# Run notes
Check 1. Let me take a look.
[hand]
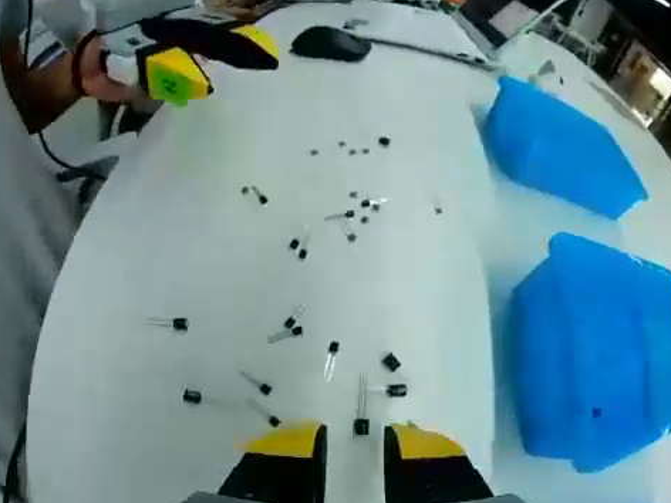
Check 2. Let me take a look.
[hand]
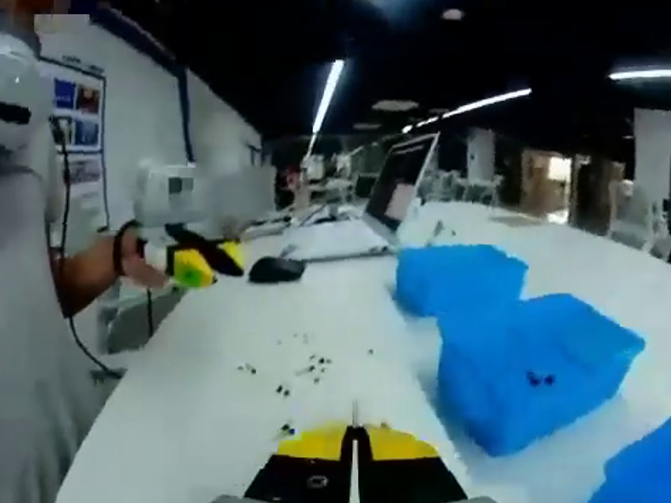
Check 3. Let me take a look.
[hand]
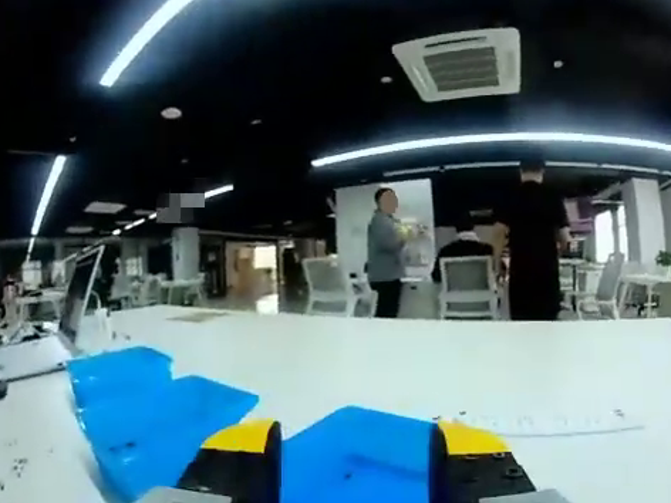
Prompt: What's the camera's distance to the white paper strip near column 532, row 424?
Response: roughly 23.0 centimeters

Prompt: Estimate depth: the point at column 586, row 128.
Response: roughly 240.0 centimeters

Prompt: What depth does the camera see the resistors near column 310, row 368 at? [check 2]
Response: roughly 26.6 centimeters

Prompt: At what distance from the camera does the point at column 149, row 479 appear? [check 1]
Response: roughly 9.9 centimeters

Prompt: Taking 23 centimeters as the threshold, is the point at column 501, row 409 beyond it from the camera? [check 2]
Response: nope

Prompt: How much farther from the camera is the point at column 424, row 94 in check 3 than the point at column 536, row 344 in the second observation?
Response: 211.3 centimeters

